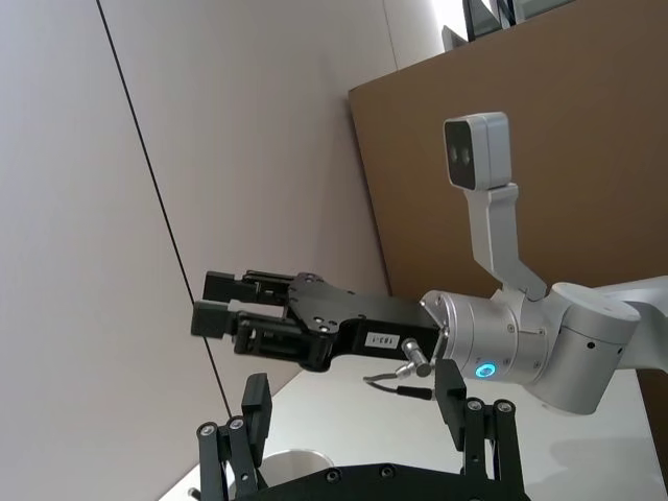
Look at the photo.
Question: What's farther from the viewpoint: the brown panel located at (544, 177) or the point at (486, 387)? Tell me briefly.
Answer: The brown panel located at (544, 177), by depth.

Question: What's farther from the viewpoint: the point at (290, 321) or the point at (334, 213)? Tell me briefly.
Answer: The point at (334, 213), by depth.

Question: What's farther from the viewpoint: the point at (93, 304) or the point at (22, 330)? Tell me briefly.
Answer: The point at (93, 304), by depth.

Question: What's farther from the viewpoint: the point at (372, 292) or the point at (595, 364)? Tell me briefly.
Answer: The point at (372, 292), by depth.

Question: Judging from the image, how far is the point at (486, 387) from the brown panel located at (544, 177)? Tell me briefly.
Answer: Around 0.429 metres.

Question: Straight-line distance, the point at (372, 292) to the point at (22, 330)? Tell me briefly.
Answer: Straight line: 0.714 metres.

